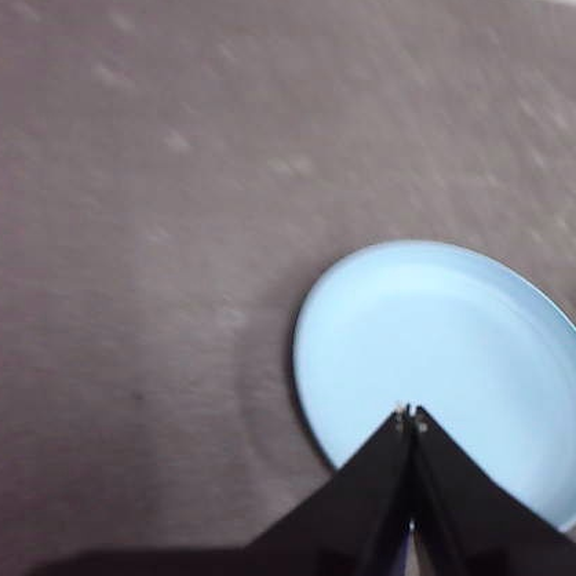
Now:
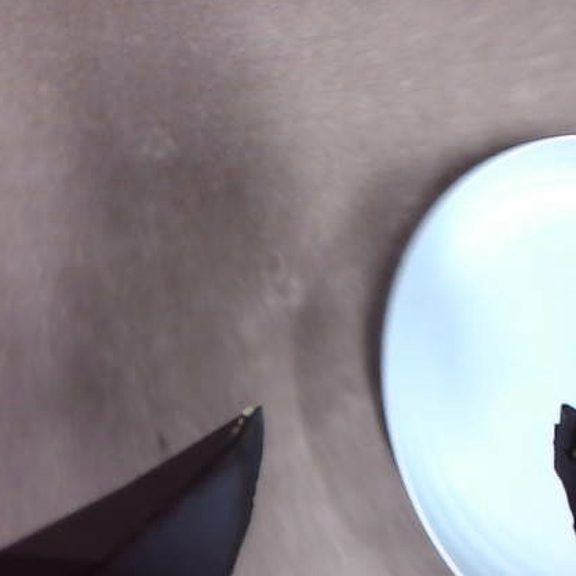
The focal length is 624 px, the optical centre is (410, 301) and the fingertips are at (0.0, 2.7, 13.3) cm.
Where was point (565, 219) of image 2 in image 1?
[419, 293]
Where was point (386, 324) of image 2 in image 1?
[297, 339]
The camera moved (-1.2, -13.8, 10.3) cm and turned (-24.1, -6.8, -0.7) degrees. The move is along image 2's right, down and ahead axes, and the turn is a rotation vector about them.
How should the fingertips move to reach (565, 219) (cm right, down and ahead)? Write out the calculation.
Match in image 1: (419, 293)
Lens distortion: small
With the camera's turn undone = (419, 293) rotated by (24.1, 6.8, 0.7) degrees = (501, 11)
Disparity in y = 11 - 219 = -208 px
Pixels from centre = 11 - 301 = -290 px
Depth = (focal length * move down - pixels from centre * move ahead) / disparity = (624 * (-13.8) - (-290) * 10.3) / (-208) = (-8611.2 - (-2987)) / (-208) = -5624.2 / (-208) = 27.0 cm
Right of the camera = (x - centre x) * depth / focal length = (565 - 410) * 27.0 / 624 = 6.7 cm
Down from the camera = (y - centre y) * depth / focal length = (219 - 301) * 27.0 / 624 = -3.5 cm
From the fingertips = (right, down, depth) - fingertips = (6.7, -3.5, 27.0) - (0.0, 2.7, 13.3) = (6.7, -6.2, 13.7) cm
Between the fingers? no
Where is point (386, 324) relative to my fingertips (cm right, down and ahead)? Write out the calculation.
Match in image 1: (297, 339)
Lens distortion: small
With the camera's turn undone = (297, 339) rotated by (24.1, 6.8, 0.7) degrees = (370, 66)
Disparity in y = 66 - 324 = -258 px
Pixels from centre = 66 - 301 = -235 px
Depth = (focal length * move down - pixels from centre * move ahead) / disparity = (624 * (-13.8) - (-235) * 10.3) / (-258) = (-8611.2 - (-2420.5)) / (-258) = -6190.7 / (-258) = 24.0 cm
Right of the camera = (x - centre x) * depth / focal length = (386 - 410) * 24.0 / 624 = -0.9 cm
Down from the camera = (y - centre y) * depth / focal length = (324 - 301) * 24.0 / 624 = 0.9 cm
From the fingertips = (right, down, depth) - fingertips = (-0.9, 0.9, 24.0) - (0.0, 2.7, 13.3) = (-0.9, -1.8, 10.7) cm
Between the fingers? no
